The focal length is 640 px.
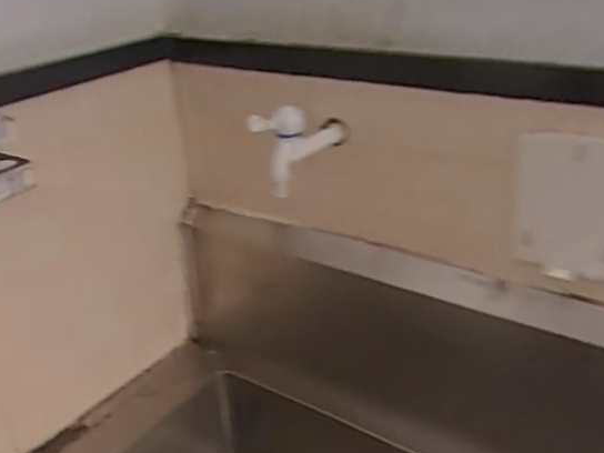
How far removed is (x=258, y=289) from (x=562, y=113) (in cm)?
52.6

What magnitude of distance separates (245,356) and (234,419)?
3.86 inches

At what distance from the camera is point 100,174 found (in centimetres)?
89.6

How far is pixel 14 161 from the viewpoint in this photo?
27.88 inches

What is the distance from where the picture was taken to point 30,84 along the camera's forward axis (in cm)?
78.7

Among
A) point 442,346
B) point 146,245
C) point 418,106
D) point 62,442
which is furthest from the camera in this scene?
point 146,245

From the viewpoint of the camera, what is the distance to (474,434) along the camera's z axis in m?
0.798

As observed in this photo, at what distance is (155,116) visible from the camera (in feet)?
2.885

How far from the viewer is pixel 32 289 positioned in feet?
3.228

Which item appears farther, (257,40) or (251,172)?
(251,172)

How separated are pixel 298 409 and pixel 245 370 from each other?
0.104 m

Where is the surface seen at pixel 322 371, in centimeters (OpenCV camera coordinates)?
(3.0, 21.2, 93.1)

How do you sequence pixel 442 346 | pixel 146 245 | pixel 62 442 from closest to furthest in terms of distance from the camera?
pixel 442 346
pixel 62 442
pixel 146 245

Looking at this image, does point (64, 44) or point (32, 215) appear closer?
point (64, 44)

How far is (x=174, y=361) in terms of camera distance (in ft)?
3.294

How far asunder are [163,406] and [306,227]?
1.129 feet

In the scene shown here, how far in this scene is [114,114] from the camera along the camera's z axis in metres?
0.841

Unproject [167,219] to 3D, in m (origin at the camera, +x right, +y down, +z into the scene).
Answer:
(-0.206, -0.011, 0.971)

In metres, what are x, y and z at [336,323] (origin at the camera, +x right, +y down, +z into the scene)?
(0.048, 0.133, 0.874)

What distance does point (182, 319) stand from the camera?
1016 mm

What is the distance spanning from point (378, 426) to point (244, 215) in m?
0.357

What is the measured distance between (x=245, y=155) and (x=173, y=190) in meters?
0.128

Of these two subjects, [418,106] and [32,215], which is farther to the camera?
[32,215]
